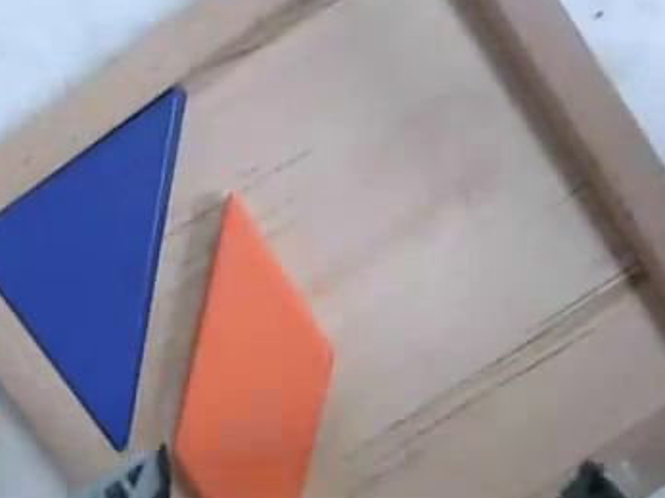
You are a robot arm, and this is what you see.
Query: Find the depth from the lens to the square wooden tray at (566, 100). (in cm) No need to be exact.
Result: That's 17 cm.
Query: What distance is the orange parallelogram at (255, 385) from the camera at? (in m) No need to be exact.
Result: The orange parallelogram at (255, 385) sits about 0.16 m away.
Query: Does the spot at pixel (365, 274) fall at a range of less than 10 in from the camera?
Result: Yes.
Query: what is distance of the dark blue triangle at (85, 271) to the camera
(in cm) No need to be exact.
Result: Its depth is about 15 cm.
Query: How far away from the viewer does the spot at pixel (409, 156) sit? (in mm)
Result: I'd say 167 mm.
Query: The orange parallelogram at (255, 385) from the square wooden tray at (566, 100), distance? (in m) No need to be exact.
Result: Straight line: 0.08 m.
